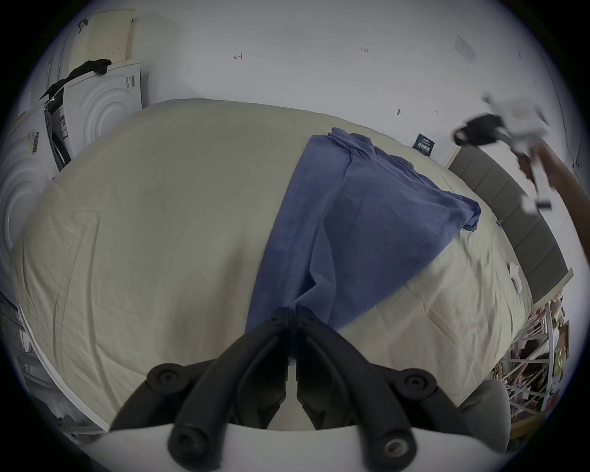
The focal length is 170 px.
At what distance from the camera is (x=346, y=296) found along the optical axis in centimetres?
15.6

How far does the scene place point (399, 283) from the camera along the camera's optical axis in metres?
0.179

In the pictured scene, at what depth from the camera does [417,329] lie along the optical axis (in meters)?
0.146

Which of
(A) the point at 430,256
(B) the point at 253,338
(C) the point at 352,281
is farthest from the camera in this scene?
(A) the point at 430,256

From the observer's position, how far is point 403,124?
822 mm

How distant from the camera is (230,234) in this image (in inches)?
6.97

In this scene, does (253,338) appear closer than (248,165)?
Yes

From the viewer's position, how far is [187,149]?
276 millimetres

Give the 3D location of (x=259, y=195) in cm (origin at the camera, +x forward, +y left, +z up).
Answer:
(22.5, 4.8, 5.5)

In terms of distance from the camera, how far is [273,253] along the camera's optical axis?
0.563 ft

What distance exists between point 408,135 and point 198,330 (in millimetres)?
1349

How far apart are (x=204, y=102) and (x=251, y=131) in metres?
0.568

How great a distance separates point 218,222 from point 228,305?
9.4cm

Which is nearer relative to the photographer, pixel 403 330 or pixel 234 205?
pixel 403 330

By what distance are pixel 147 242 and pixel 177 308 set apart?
3.47 inches

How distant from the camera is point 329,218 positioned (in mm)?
214

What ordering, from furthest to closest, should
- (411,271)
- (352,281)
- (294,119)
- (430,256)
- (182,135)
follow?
(294,119) → (182,135) → (430,256) → (411,271) → (352,281)

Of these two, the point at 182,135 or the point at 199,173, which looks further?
the point at 182,135

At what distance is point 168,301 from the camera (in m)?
0.119

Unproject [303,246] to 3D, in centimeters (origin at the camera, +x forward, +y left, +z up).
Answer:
(18.2, -0.9, -1.1)

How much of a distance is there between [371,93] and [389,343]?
1.133 meters

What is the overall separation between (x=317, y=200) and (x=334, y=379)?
21.3cm

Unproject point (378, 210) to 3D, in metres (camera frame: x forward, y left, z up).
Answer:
(0.248, -0.129, 0.041)
